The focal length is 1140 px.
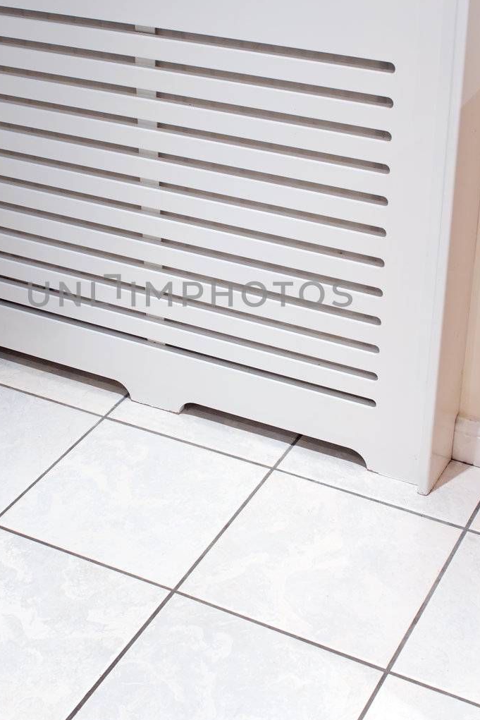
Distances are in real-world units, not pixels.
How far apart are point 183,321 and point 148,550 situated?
1.30 feet

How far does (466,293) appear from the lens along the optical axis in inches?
68.9

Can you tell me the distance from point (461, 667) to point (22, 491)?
0.72 metres

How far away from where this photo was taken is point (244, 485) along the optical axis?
183 centimetres

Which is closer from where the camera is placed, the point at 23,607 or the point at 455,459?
the point at 23,607

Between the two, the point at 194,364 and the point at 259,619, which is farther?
the point at 194,364

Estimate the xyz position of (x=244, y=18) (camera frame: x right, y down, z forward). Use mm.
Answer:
(6, -481, 1588)

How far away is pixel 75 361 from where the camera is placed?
204 centimetres

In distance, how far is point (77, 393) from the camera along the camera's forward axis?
6.67ft

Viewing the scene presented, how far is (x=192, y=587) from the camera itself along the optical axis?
64.5 inches

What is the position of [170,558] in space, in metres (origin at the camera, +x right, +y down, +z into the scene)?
(-0.10, 0.29, 1.69)

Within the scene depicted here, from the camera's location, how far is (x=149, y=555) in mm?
1692

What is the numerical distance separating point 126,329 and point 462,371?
56 cm

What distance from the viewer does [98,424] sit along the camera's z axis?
1956mm

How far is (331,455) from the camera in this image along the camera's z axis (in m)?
1.89

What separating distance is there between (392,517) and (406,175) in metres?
0.53

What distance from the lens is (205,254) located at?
1.83m

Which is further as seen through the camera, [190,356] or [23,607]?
[190,356]

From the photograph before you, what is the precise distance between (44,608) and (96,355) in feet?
1.78

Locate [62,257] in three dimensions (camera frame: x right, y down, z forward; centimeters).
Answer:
(-31, -18, 195)

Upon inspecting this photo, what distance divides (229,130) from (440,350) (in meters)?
0.45
